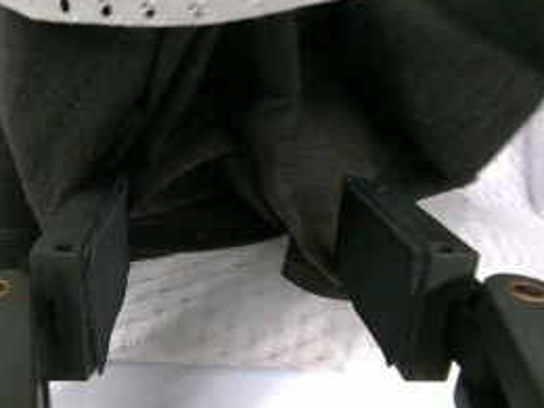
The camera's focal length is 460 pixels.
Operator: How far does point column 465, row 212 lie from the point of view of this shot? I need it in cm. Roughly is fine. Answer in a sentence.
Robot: Along the camera's viewing axis, point column 465, row 212 is 18 centimetres out.
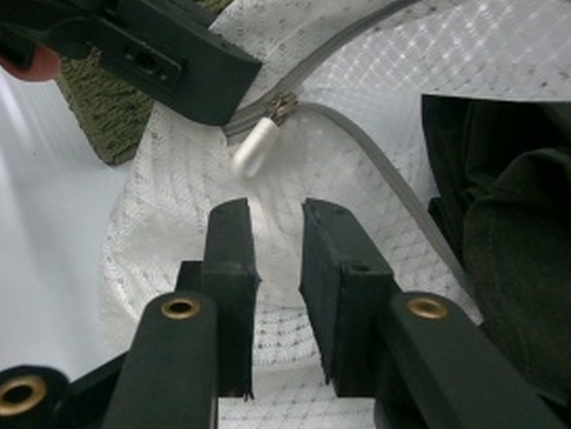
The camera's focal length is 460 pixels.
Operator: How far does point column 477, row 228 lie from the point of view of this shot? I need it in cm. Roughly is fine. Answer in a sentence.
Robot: Along the camera's viewing axis, point column 477, row 228 is 18 centimetres out.
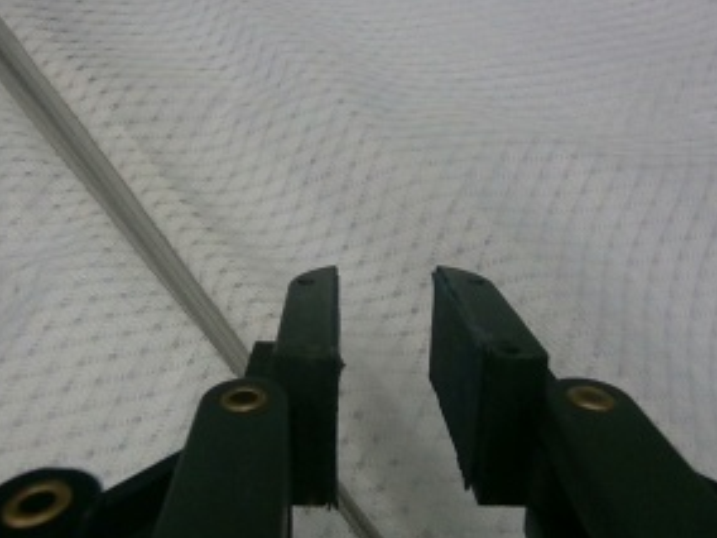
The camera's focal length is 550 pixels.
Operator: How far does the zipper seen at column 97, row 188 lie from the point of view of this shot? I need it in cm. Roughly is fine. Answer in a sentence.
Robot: Along the camera's viewing axis, the zipper seen at column 97, row 188 is 17 centimetres out.
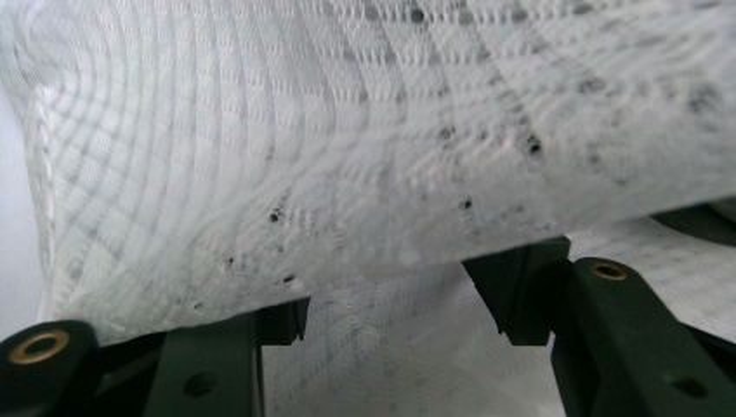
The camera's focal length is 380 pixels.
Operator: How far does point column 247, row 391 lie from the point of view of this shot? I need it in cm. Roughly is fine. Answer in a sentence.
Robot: Along the camera's viewing axis, point column 247, row 391 is 5 centimetres out.
